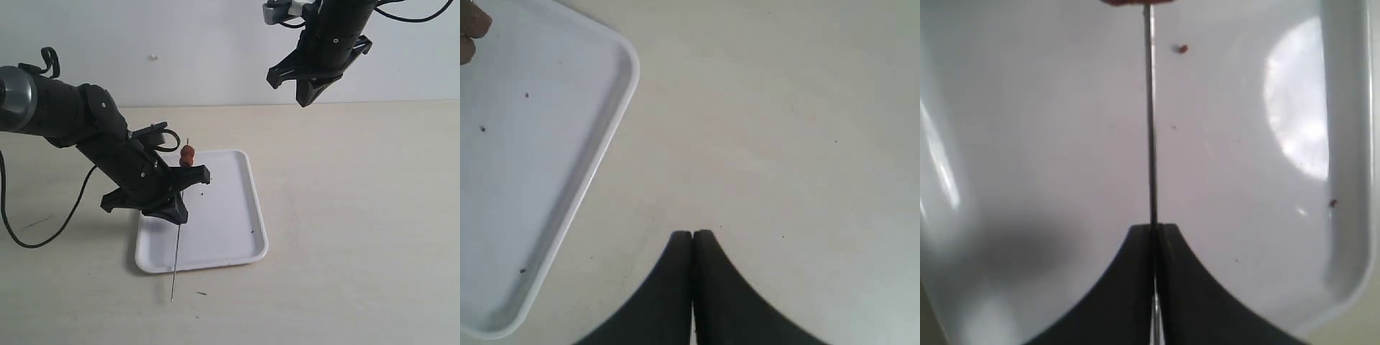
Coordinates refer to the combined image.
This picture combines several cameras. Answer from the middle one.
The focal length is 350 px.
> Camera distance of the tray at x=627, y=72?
11.3in
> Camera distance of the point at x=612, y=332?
2.5in
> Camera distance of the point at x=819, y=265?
11.8in
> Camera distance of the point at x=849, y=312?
11.8in
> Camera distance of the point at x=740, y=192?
11.6in
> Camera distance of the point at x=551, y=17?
11.1in
